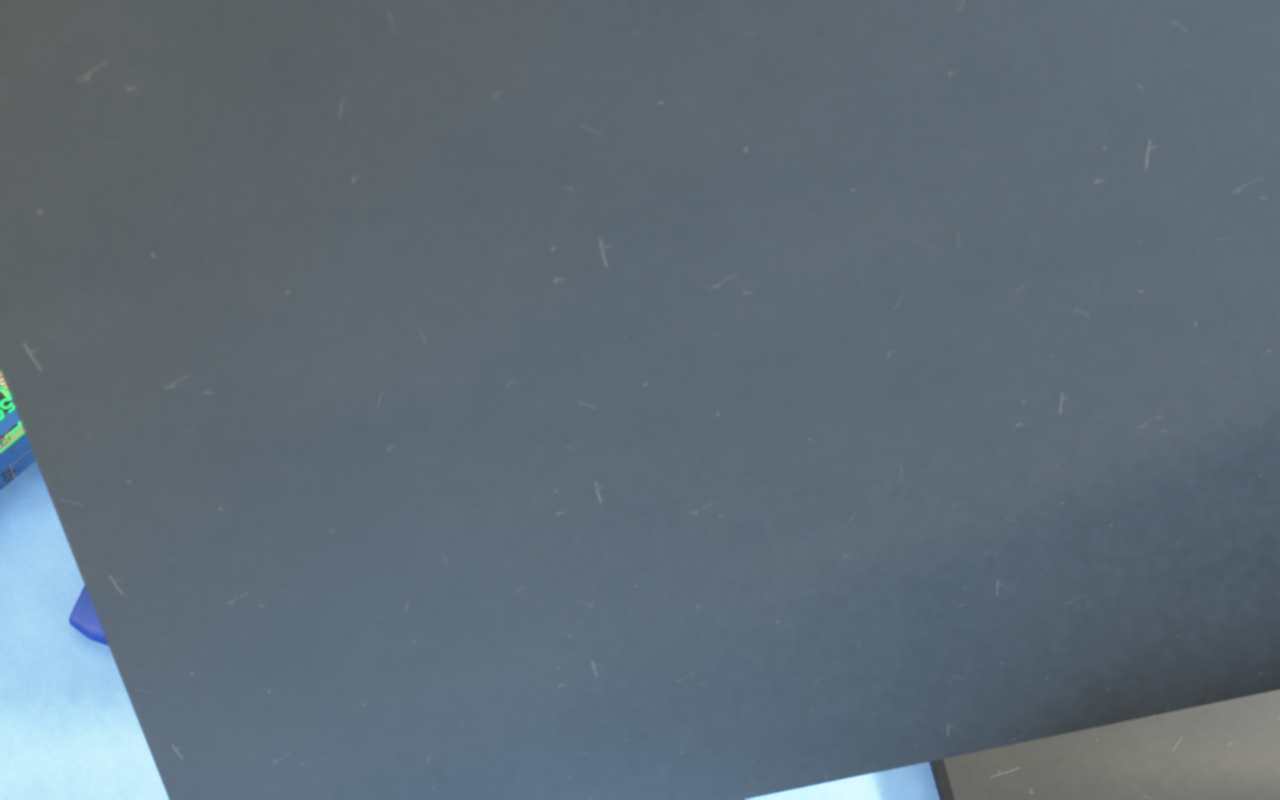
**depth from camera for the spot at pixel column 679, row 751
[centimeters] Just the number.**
55.4

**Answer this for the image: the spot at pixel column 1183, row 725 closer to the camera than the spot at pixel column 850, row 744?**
nope

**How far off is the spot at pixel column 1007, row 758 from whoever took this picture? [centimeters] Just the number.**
69.9

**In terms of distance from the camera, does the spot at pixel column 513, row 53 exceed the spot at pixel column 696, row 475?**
nope

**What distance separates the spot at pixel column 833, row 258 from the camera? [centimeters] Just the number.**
38.6

